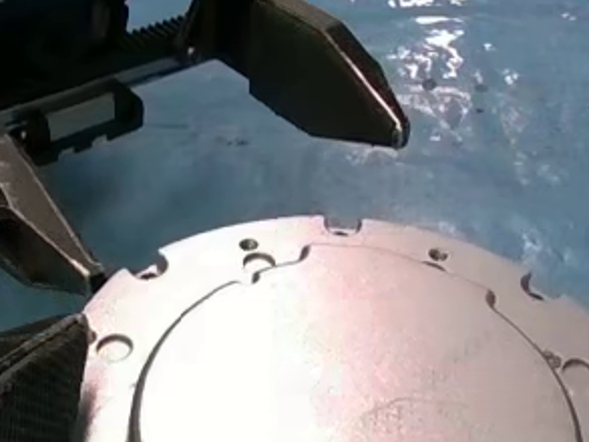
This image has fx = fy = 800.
The depth of pixel (328, 412) is 9.1 centimeters.
From the lens, pixel (529, 217) is about 20.5 centimeters away.
In this image, the depth of pixel (81, 41) is roughly 19.0 centimeters.
Measured from the camera, pixel (53, 280) is 13.1 centimeters away.
Of the two, pixel (224, 336) and pixel (322, 27), the one nearest the camera is pixel (224, 336).
From where the picture was taken, pixel (334, 236) is about 12.0 centimeters away.
